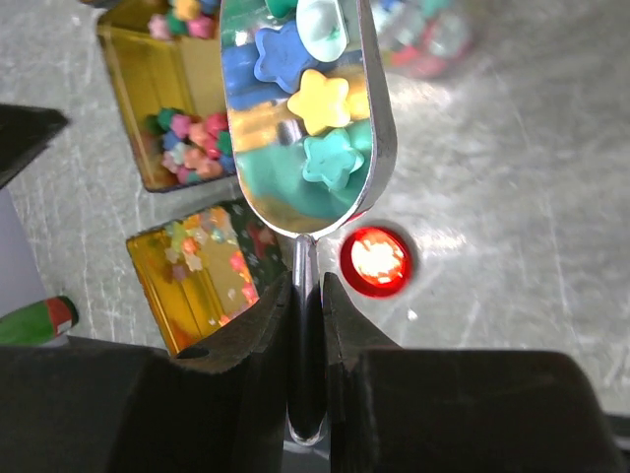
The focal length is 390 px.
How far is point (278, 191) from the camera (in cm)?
13.7
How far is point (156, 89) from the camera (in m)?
0.404
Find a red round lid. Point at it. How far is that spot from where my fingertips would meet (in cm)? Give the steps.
Where the fingertips would meet: pixel (308, 282), depth: about 14.9 cm
Red round lid: pixel (377, 260), depth: about 33.8 cm
Ahead = object depth - fingertip depth = 33.8 - 14.9 = 18.9 cm
Right of the fingertips: about 5.4 cm
Down from the fingertips: about 0.4 cm
Distance = sqrt(ahead^2 + right^2 + down^2) = sqrt(18.9^2 + 5.4^2 + 0.4^2) = 19.7 cm
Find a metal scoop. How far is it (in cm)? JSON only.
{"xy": [268, 125], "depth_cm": 13.7}
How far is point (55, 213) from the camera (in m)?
0.598
